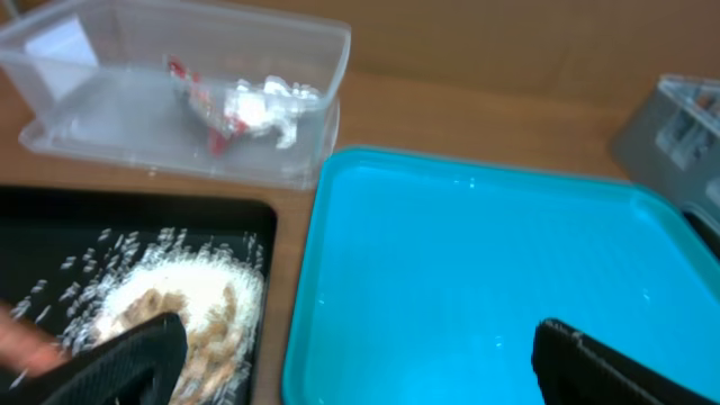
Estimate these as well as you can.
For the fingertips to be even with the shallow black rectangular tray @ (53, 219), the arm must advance 20cm.
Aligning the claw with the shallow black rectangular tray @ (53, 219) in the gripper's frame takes 26cm left and 7cm down.
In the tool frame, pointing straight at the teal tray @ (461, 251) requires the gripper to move down.
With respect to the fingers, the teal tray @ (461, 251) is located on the right.
